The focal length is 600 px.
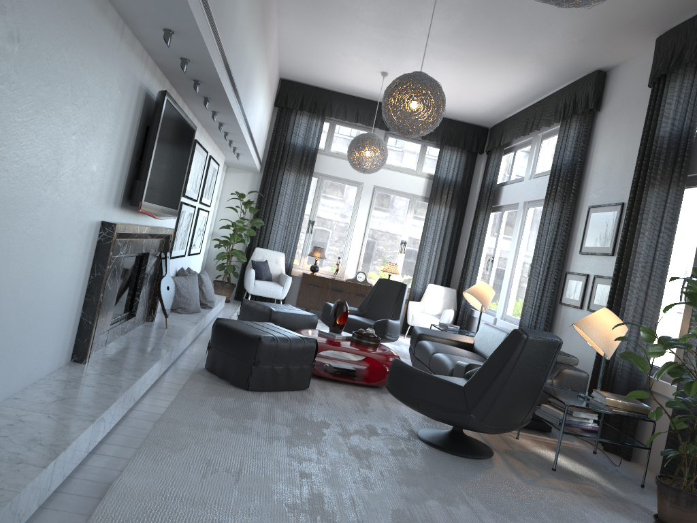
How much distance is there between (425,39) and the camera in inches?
242

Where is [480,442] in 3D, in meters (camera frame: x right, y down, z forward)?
(0.83, 1.28, 3.77)

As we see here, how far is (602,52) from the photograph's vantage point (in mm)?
5550

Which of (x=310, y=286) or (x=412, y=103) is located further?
(x=310, y=286)

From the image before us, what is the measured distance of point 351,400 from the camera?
4.24 m

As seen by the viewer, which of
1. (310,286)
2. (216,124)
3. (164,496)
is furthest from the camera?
(310,286)

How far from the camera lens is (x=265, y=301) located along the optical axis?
8.74m

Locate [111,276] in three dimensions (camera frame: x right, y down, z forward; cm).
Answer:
(-138, 23, 351)

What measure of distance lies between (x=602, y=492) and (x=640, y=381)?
1132 mm

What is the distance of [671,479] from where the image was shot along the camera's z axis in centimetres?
319

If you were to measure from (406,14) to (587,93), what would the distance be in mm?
2003

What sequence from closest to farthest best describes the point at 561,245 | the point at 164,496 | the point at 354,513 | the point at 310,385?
the point at 164,496, the point at 354,513, the point at 310,385, the point at 561,245

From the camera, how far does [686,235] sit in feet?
14.3

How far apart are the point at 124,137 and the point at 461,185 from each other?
6468 millimetres

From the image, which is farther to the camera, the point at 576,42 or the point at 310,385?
the point at 576,42

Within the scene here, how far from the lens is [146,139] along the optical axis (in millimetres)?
3753

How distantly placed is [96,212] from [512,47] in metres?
4.36

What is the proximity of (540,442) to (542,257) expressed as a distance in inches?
99.4

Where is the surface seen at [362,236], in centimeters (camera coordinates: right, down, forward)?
(21, -1, 903)

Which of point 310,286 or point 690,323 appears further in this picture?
point 310,286

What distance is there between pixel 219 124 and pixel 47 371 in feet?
9.31

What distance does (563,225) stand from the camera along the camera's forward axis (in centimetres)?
607

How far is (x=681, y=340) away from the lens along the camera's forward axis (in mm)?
3008
